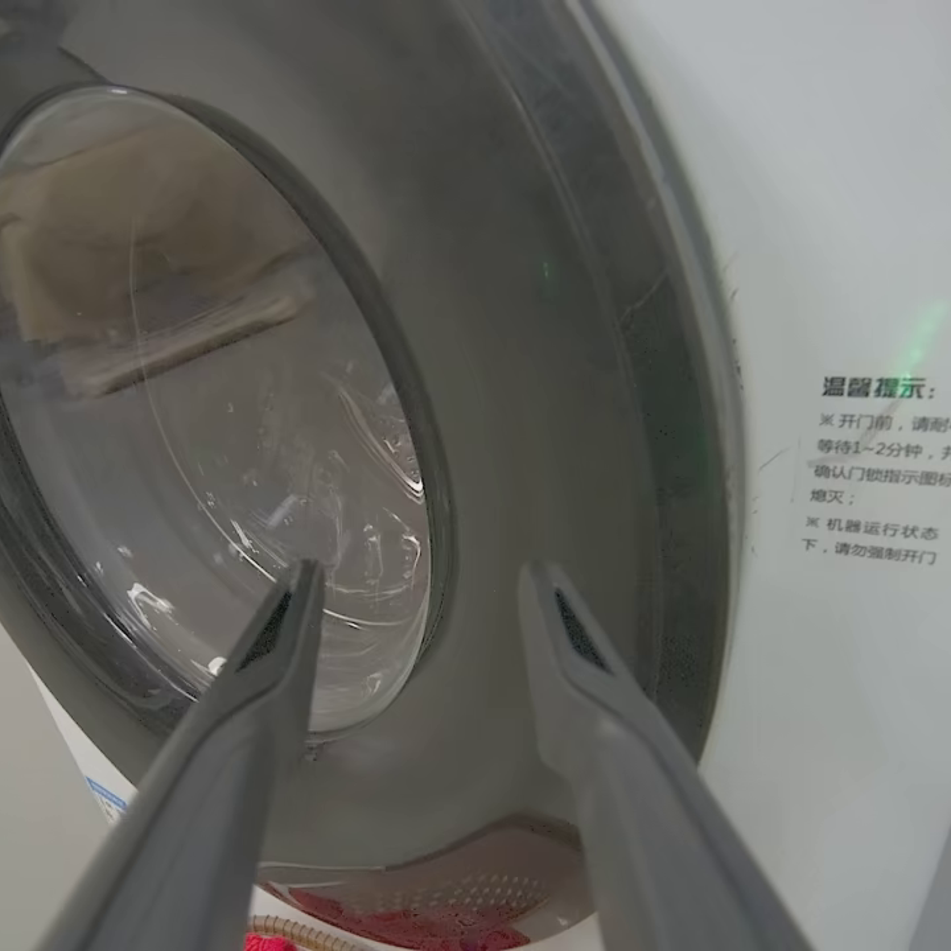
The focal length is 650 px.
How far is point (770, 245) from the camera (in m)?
0.156
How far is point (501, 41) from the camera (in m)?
0.136
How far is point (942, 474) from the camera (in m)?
0.155
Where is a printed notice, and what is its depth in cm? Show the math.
Pixel: (885, 447)
Endpoints: (870, 561), (893, 376)
Size in the image = sqrt((893 - 870)^2 + (561 - 376)^2) = 186 px
True size ≈ 4.9 cm
Depth = focal length * true size / size in the image = 650 * 4.9 / 186 = 17.1 cm
